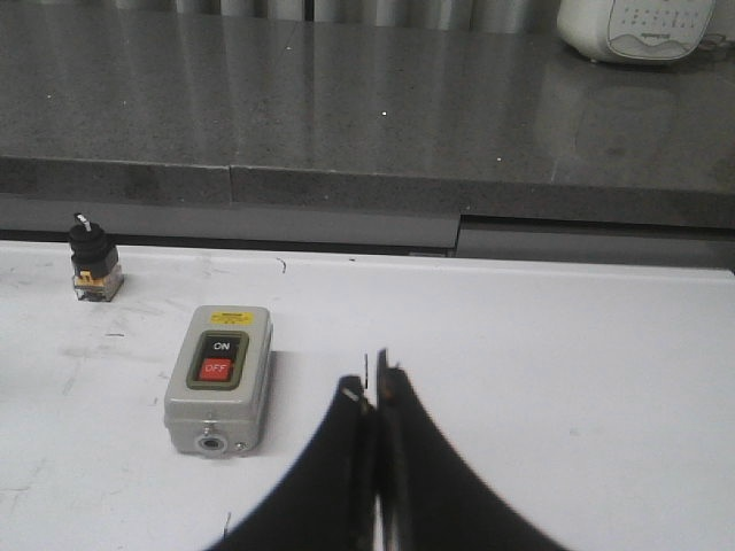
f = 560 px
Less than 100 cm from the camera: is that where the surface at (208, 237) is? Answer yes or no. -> Yes.
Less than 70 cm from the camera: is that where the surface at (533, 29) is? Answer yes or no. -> No.
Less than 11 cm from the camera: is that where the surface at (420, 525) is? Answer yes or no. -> Yes.
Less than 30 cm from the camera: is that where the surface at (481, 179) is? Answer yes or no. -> No.
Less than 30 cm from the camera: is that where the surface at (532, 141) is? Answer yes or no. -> No.
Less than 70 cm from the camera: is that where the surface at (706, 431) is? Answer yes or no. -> Yes.
